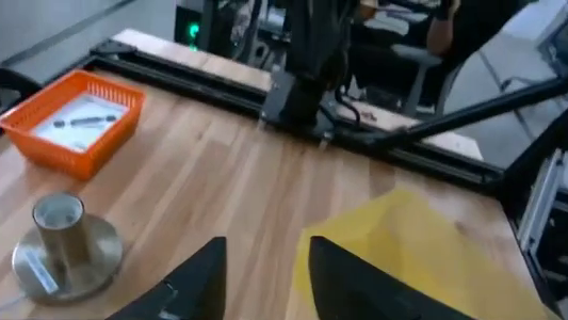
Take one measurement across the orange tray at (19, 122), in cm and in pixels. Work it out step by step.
True size ≈ 12.4 cm
Edge pixels: (47, 87), (112, 152)
Size in the image = √((112 - 47)² + (152 - 87)²) = 92 px
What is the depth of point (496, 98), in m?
0.479
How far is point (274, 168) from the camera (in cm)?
51.5
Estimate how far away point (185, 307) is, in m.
0.063
